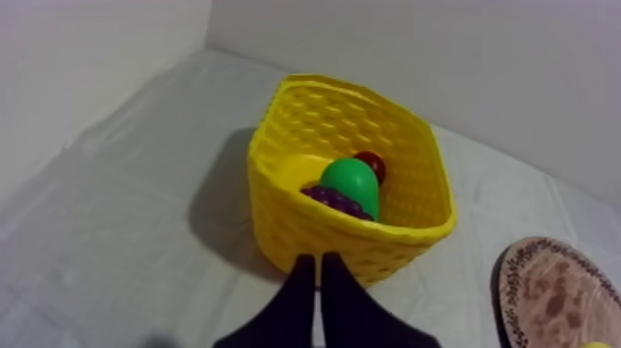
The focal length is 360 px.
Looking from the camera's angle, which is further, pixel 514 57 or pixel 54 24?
pixel 514 57

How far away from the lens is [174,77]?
0.57m

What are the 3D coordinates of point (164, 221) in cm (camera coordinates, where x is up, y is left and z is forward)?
(-4.4, 14.6, 33.6)

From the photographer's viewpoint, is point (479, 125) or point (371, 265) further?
point (479, 125)

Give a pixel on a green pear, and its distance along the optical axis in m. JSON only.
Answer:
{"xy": [351, 183], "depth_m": 0.349}

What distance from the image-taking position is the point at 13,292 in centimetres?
22.2

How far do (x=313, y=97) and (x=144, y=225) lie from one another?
233 millimetres

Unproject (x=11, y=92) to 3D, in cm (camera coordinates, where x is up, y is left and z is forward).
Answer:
(8.9, 31.3, 26.8)

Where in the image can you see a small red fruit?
(371, 165)

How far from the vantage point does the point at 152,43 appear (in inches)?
19.88

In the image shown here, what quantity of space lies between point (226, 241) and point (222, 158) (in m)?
0.13

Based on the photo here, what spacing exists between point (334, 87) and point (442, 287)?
0.26 metres

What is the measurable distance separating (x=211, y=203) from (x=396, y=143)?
0.22 m

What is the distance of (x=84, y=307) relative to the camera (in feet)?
0.79

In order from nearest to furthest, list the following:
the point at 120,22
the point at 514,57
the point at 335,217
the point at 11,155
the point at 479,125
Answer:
1. the point at 335,217
2. the point at 11,155
3. the point at 120,22
4. the point at 514,57
5. the point at 479,125

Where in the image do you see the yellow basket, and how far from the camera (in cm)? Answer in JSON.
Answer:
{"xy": [314, 231], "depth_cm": 26.2}

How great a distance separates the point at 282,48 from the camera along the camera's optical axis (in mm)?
663

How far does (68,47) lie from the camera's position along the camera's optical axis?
0.33m

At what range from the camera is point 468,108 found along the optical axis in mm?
614

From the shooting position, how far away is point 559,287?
358mm
